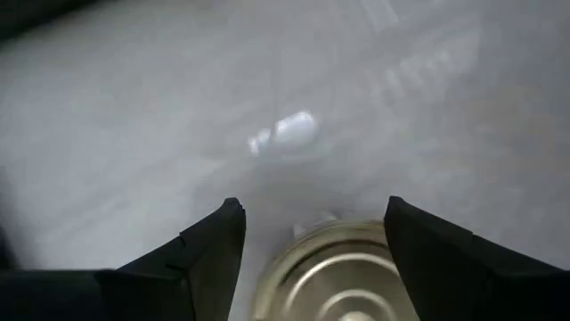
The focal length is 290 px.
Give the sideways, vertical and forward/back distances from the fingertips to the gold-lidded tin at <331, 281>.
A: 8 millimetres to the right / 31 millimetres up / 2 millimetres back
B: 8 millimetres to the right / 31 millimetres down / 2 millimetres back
B: 8 millimetres to the right / 31 millimetres down / 2 millimetres back
